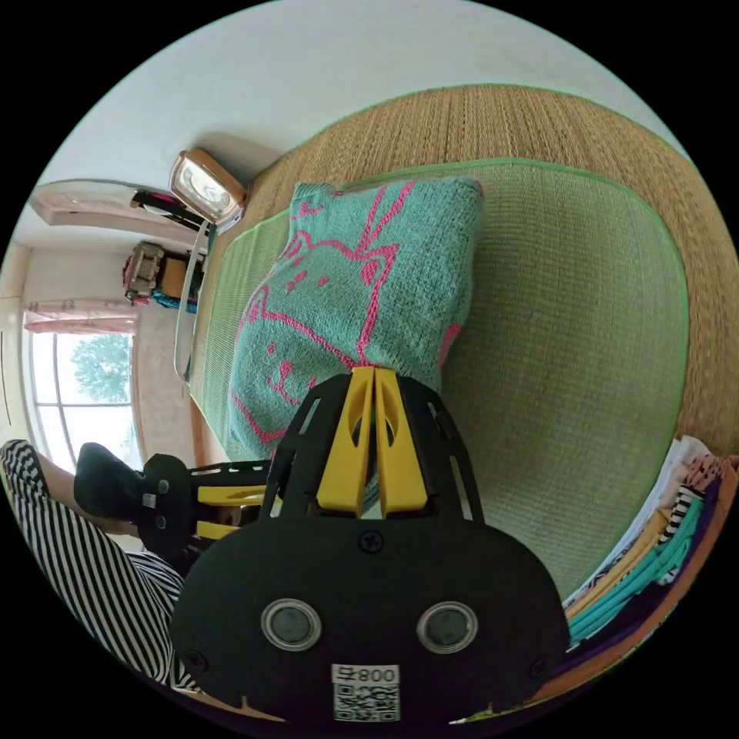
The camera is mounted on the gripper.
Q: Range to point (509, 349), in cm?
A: 17.5 centimetres
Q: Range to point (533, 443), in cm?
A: 16.1 centimetres
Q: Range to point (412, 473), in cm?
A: 6.9 centimetres
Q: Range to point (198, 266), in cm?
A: 156.7 centimetres
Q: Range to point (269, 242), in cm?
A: 41.6 centimetres
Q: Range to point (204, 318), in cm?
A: 71.6 centimetres
